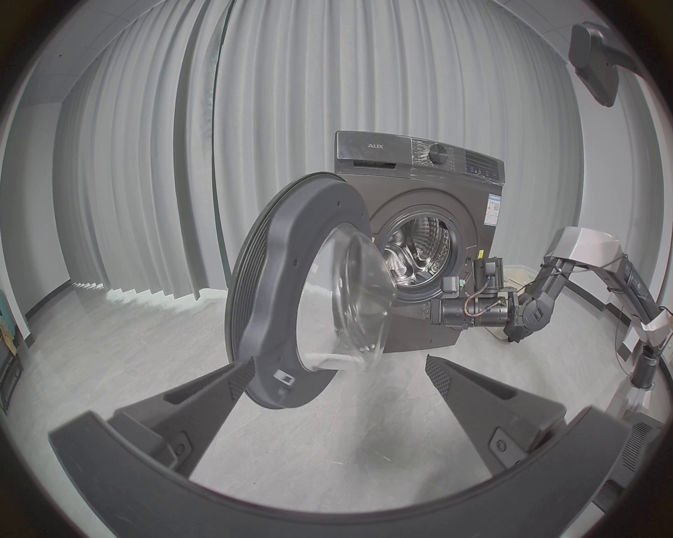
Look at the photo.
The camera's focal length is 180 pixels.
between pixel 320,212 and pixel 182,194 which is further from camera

Pixel 182,194 is the farther one.

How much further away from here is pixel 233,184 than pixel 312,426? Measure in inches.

Pixel 233,184 is 17.5 inches farther back.

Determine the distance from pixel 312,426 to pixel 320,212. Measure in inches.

24.9 inches

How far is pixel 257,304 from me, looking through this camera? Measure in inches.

Roughly 7.7 inches from the viewpoint.

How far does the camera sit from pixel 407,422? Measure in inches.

That's 18.6 inches.

